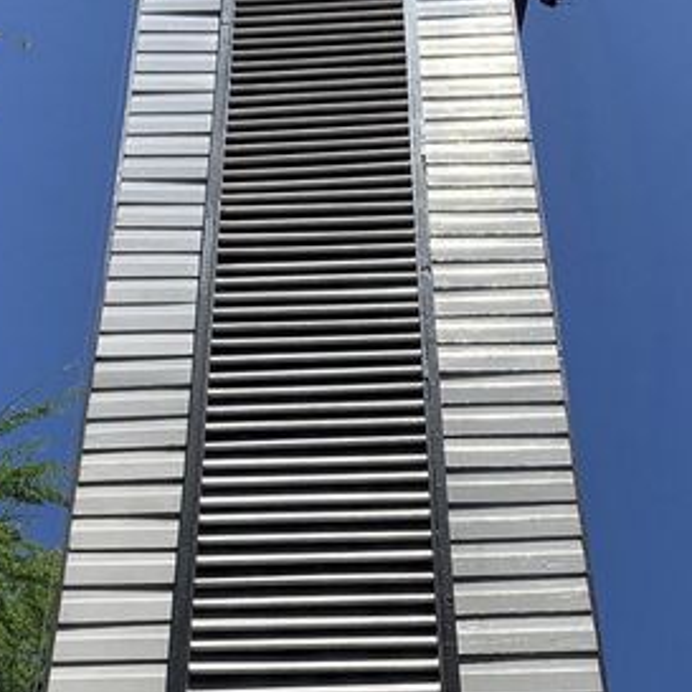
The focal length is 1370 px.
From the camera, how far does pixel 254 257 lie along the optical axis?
728 cm

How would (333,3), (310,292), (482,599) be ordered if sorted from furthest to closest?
(333,3) > (310,292) > (482,599)

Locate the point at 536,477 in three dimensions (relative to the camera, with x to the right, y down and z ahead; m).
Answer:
(0.86, 0.60, 6.22)

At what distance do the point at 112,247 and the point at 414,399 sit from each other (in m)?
1.94

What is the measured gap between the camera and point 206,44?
8678mm

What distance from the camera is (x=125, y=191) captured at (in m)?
7.65

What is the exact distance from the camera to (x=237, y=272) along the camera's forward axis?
7.18 metres

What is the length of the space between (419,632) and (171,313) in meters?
2.25

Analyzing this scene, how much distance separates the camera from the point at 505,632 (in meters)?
5.65

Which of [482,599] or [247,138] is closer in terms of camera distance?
[482,599]

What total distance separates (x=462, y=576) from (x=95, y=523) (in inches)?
64.9

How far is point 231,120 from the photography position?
807 centimetres

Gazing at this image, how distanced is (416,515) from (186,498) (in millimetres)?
1039

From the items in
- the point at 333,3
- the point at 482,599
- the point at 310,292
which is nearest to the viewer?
the point at 482,599

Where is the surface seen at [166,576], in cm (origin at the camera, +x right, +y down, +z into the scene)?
(-77, 99, 588)

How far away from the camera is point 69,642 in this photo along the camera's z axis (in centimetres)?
566

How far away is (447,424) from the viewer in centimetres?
643

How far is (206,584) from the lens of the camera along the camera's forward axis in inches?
230

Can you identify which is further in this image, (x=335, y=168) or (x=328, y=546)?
(x=335, y=168)

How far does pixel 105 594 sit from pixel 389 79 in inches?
150

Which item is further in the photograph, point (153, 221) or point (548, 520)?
point (153, 221)

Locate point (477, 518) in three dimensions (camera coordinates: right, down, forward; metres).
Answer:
(0.58, 0.76, 6.05)

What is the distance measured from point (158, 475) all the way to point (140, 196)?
2.00 m
